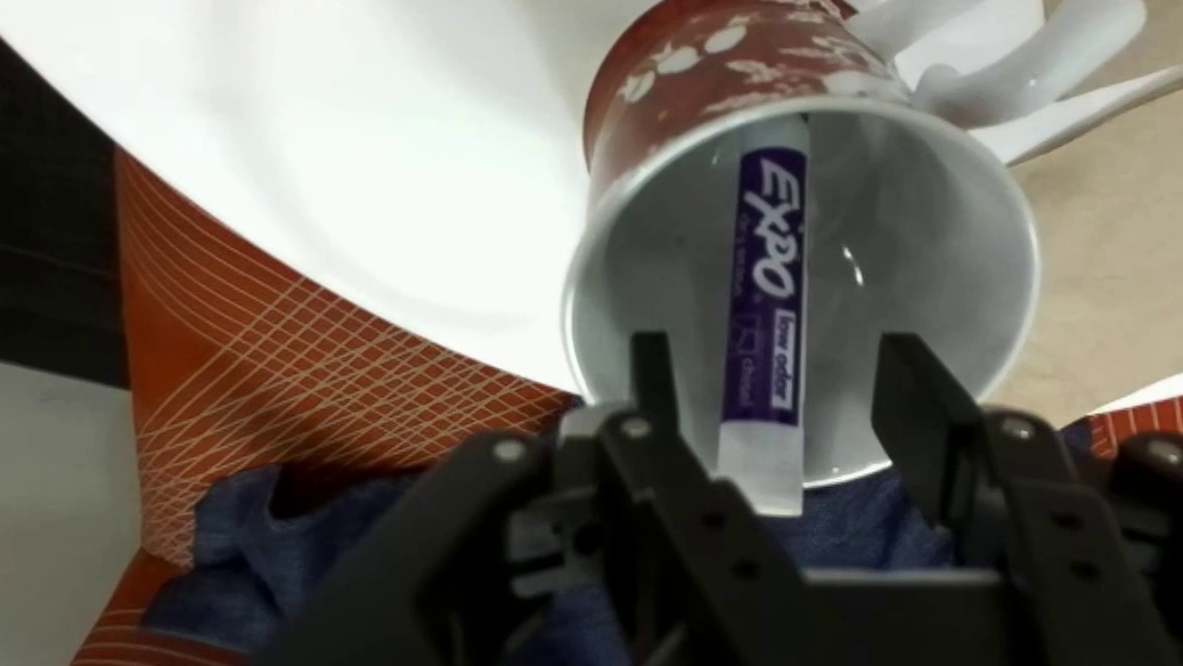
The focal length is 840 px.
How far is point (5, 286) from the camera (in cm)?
114.6
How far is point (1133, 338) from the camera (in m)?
0.275
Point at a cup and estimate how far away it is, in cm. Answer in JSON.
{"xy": [752, 49], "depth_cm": 16.7}
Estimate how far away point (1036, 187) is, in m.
0.249
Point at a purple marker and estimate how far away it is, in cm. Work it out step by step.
Pixel: (763, 437)
Edge pixels: (729, 314), (803, 315)
Size in pixels = √((803 - 729)² + (315 - 314)²) = 74 px
Actual size ≈ 1.5 cm
Distance from the camera = focal length × actual size / size in pixels = 840 × 1.5 / 74 = 17.0 cm
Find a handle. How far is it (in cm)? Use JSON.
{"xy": [1096, 21], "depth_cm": 14.1}
